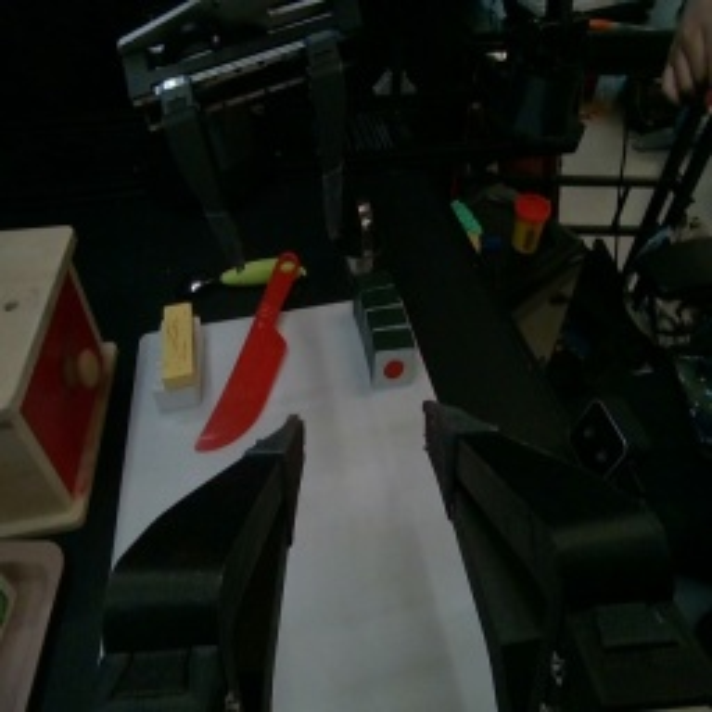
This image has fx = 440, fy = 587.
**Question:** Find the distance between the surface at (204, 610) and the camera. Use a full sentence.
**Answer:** The z-distance from the camera to the surface at (204, 610) is 6.9 cm.

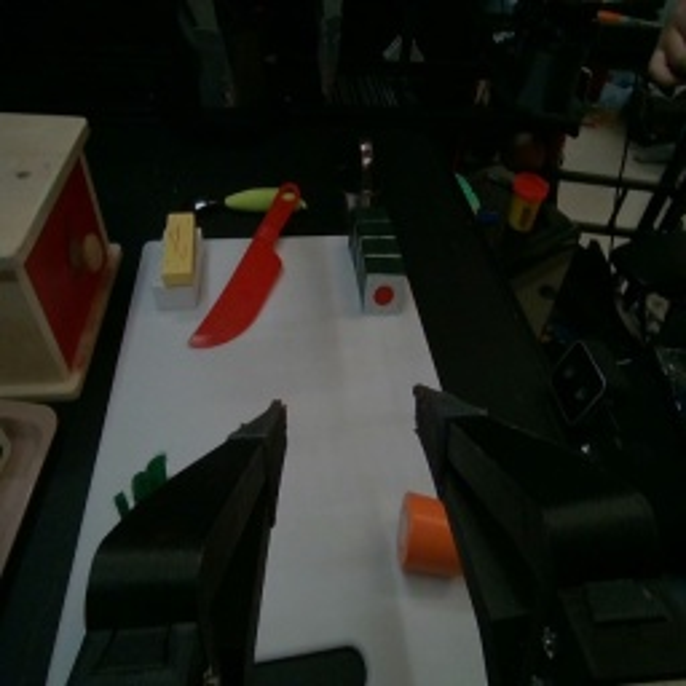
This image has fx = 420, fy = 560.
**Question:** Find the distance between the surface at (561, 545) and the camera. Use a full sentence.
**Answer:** The z-distance from the camera to the surface at (561, 545) is 7.1 cm.

